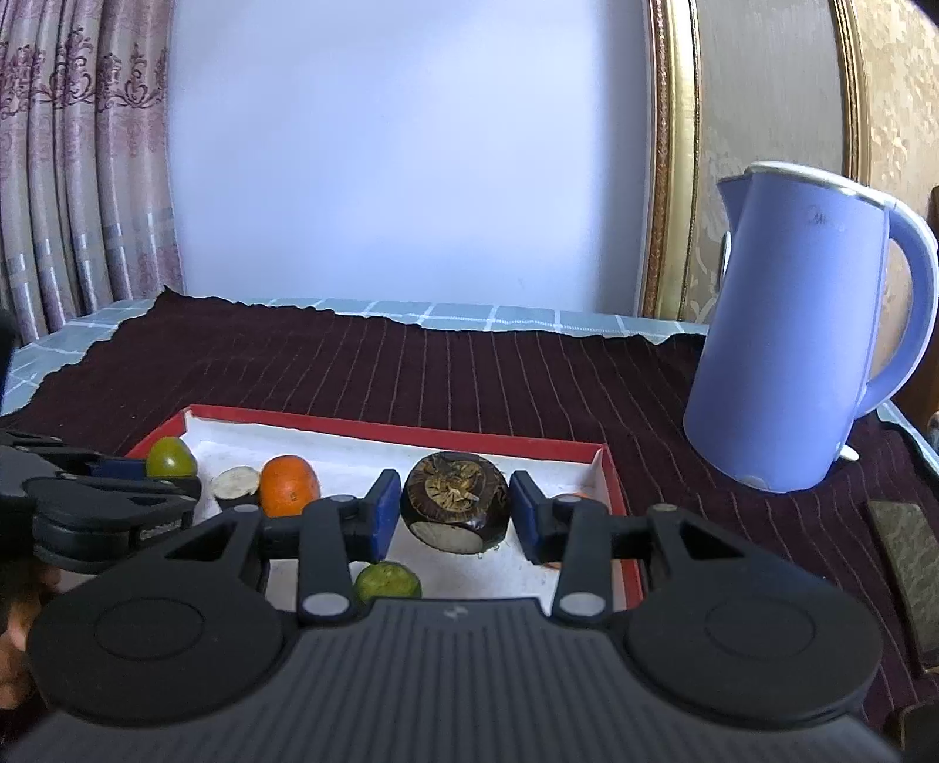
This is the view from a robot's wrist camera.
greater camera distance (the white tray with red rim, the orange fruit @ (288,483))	The white tray with red rim
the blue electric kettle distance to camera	9.3 inches
